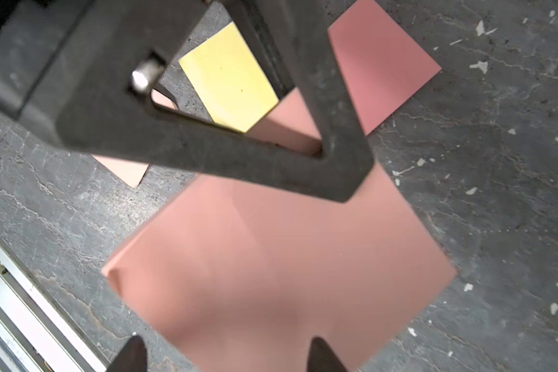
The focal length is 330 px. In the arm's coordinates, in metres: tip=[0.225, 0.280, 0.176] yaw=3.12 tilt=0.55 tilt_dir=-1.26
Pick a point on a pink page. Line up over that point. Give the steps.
Pink page: at (255, 269)
Going straight down, the gripper lands at: (237, 340)
Gap right in the image: about 0.007 m
Gap up in the image: about 0.021 m
Image right, in the arm's axes = (cos(yaw), sin(yaw)) = (cos(3.12), sin(3.12)) = (-1.000, 0.022)
Image up, in the arm's axes = (-sin(yaw), cos(yaw)) = (-0.022, -1.000)
Move = gap right * image right + gap up * image up = 0.007 * (-1.000, 0.022) + 0.021 * (-0.022, -1.000) = (-0.007, -0.021) m
New position = tip + move = (0.225, 0.280) + (-0.007, -0.021) = (0.218, 0.259) m
Distance to move = sqrt((-0.007)^2 + (-0.021)^2) = 0.022 m
Lined up before moving (within 0.02 m)? 0.022 >= 0.02, so no
